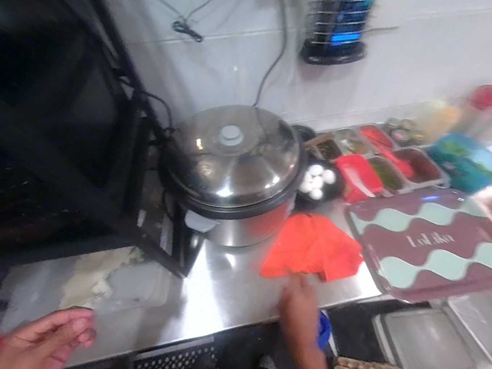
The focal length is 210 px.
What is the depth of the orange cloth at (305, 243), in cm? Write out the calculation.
Edges: (266, 255), (363, 261)
Real size: about 28.6 cm
Apparent size = sqrt((363 - 266)^2 + (261 - 255)^2) = 97 px
Depth = focal length * real size / apparent size = 210 * 28.6 / 97 = 61.9 cm
